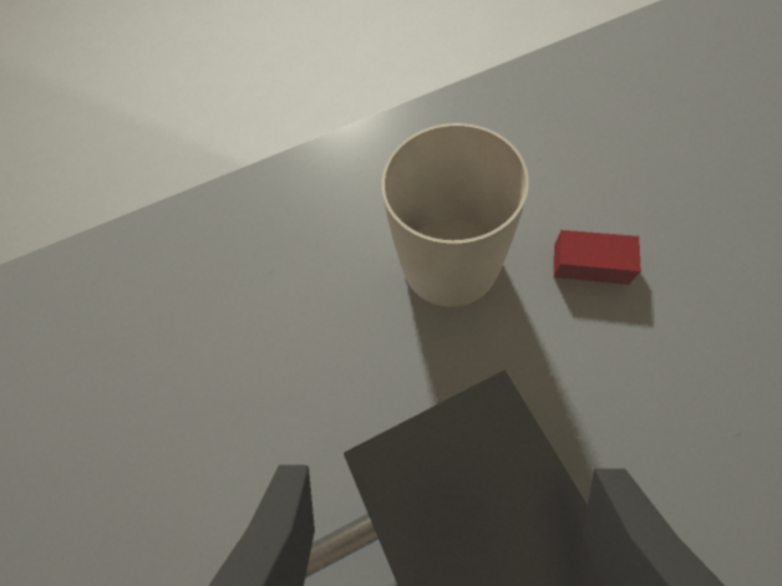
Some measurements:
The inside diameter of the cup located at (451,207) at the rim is 53 mm.
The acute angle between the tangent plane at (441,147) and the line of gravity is 1 deg.
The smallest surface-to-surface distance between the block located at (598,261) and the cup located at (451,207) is 25 mm.
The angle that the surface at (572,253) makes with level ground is 0 deg.
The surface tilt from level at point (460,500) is 0 deg.
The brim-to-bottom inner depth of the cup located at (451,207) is 65 mm.
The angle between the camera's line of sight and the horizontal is 66 deg.
